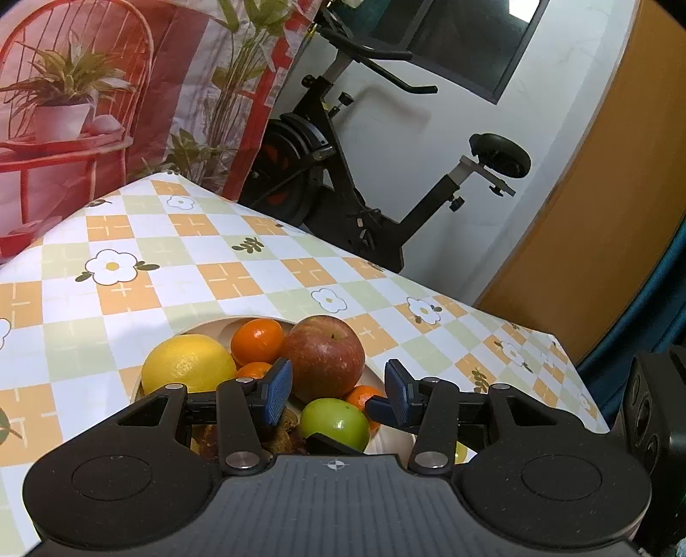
Please compare the spot at pixel (585, 411) and the spot at pixel (108, 186) and say which is nearer to the camera.

the spot at pixel (585, 411)

Depth difference? the spot at pixel (245, 255) vs. the spot at pixel (444, 417). No need to be exact.

0.28 metres

Find the distance between the spot at pixel (229, 214) and the camera. No need to be exact.

0.42 metres

